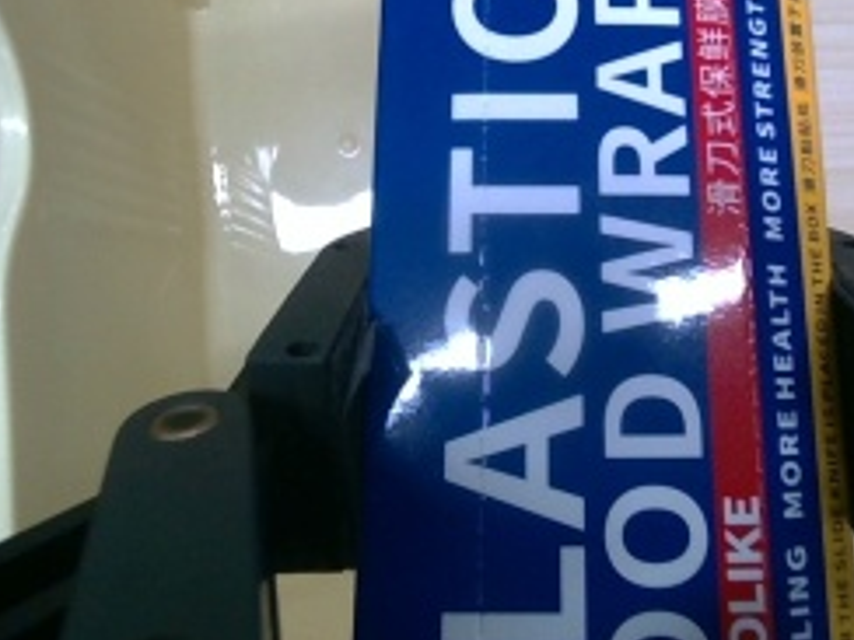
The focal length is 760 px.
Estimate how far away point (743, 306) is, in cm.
8.3
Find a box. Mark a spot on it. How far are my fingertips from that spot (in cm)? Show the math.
Where the fingertips would meet: at (583, 281), depth ≈ 11.4 cm
Box: at (607, 512), depth ≈ 7.8 cm
Forward = object depth - fingertip depth = 7.8 - 11.4 = -3.6 cm
Right of the fingertips ≈ 0.0 cm
Down from the fingertips ≈ 2.2 cm
Total distance = √(forward² + right² + down²) = √((-3.6)² + 0.0² + 2.2²) = 4.2 cm
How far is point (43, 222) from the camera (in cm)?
22.0
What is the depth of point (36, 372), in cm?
20.9
